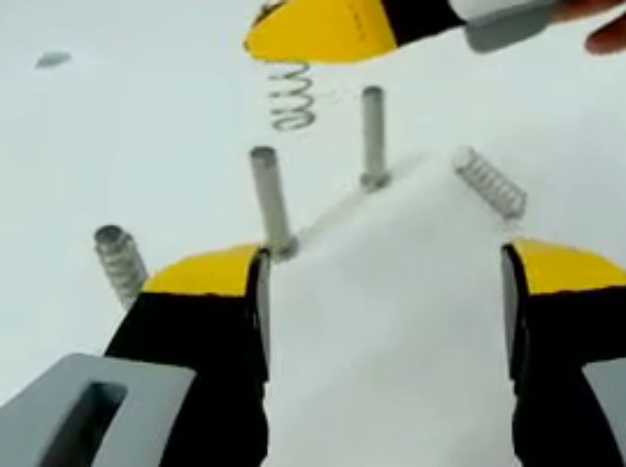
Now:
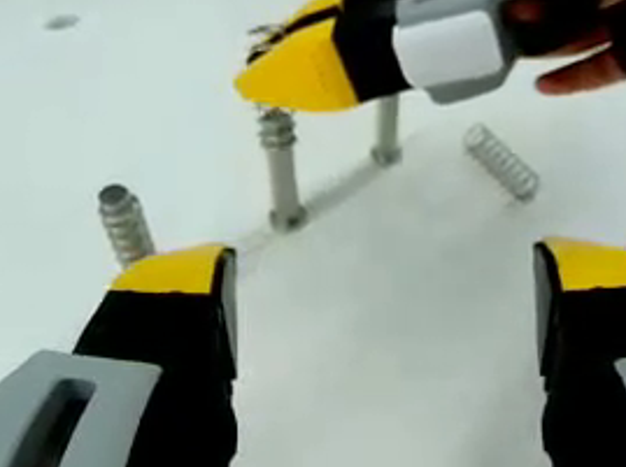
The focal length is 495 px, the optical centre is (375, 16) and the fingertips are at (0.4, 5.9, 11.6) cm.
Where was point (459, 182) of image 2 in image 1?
[448, 203]
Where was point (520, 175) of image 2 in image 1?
[508, 194]
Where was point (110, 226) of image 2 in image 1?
[107, 265]
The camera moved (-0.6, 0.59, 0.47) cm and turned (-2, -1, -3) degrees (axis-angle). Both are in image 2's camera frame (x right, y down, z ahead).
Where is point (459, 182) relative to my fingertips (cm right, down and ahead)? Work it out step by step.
In image 1: (448, 203)
Lens distortion: too large to triangulate
Estimated depth ≈ 24.2 cm
Right of the camera ≈ 4.3 cm
Down from the camera ≈ 8.6 cm
Offset = (right, down, depth) − fingertips = (4.3, 8.6, 24.2) − (0.4, 5.9, 11.6) = (3.9, 2.7, 12.6) cm
Would the fingertips close on that exact spot? no
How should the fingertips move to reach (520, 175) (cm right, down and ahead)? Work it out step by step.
In image 1: (508, 194)
Lens distortion: too large to triangulate
Estimated depth ≈ 23.1 cm
Right of the camera ≈ 7.3 cm
Down from the camera ≈ 8.0 cm
Offset = (right, down, depth) − fingertips = (7.3, 8.0, 23.1) − (0.4, 5.9, 11.6) = (6.9, 2.1, 11.5) cm
Would the fingertips close on that exact spot? no
